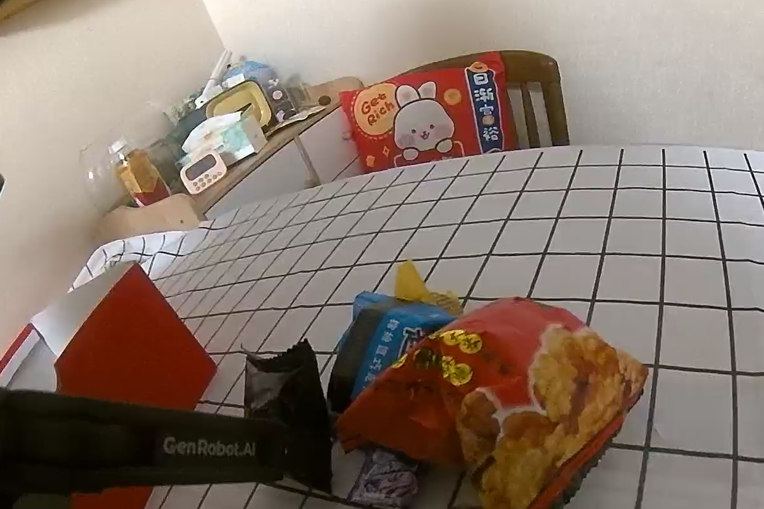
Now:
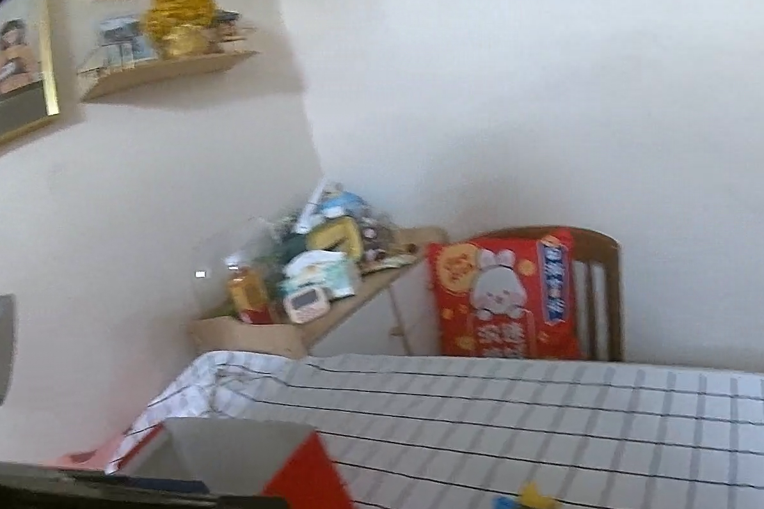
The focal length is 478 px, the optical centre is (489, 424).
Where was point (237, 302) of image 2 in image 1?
[128, 188]
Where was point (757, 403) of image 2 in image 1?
[740, 174]
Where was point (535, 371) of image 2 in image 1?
[447, 169]
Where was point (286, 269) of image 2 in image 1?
[183, 146]
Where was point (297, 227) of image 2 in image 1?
[196, 104]
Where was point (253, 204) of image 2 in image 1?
[149, 94]
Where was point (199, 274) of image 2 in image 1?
[91, 175]
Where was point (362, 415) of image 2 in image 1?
[244, 260]
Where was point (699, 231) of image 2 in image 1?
[649, 44]
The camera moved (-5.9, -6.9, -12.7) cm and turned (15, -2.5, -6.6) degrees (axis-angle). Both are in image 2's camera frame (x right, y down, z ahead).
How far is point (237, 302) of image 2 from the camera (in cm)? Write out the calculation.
Match in image 1: (128, 188)
Lens distortion: too large to triangulate
Depth ≈ 80.3 cm
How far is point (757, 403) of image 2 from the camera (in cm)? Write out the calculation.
Match in image 1: (740, 174)
Lens distortion: too large to triangulate
Depth ≈ 46.6 cm
